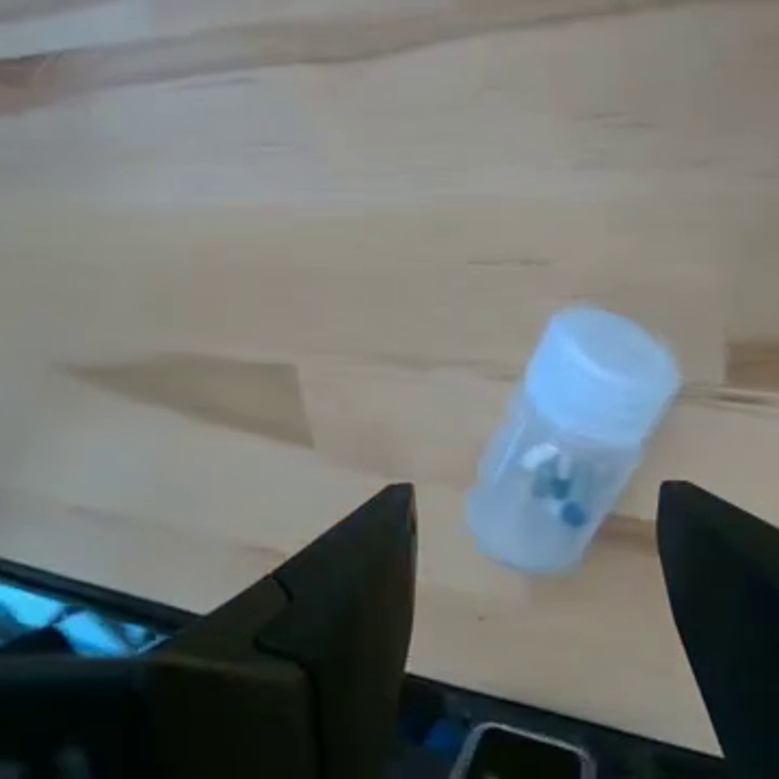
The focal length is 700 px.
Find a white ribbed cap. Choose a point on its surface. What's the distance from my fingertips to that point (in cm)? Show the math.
Where the fingertips would meet: at (549, 510), depth ≈ 10.9 cm
White ribbed cap: at (604, 371), depth ≈ 17.0 cm
Ahead = object depth − fingertip depth = 17.0 − 10.9 = 6.1 cm
Right of the fingertips ≈ 1.9 cm
Down from the fingertips ≈ -2.3 cm
Distance = √(ahead² + right² + down²) = √(6.1² + 1.9² + (-2.3)²) = 6.8 cm
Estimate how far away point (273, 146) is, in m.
0.182
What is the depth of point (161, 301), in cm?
22.6
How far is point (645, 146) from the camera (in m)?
0.147
